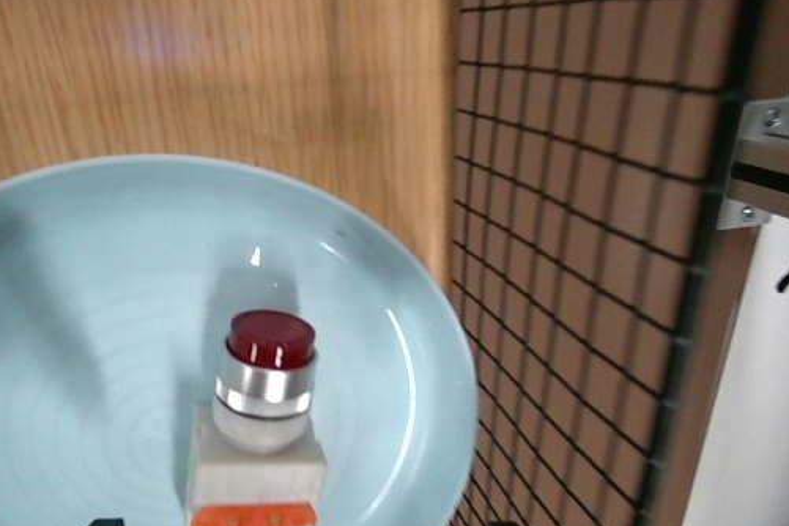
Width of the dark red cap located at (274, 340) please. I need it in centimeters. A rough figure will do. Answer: 2 cm
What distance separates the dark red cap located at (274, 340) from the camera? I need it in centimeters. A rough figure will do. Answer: The camera is 16 cm from the dark red cap located at (274, 340).
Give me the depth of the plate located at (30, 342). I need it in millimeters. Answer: That's 169 mm.
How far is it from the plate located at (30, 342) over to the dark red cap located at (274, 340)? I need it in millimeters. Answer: I'd say 69 mm.
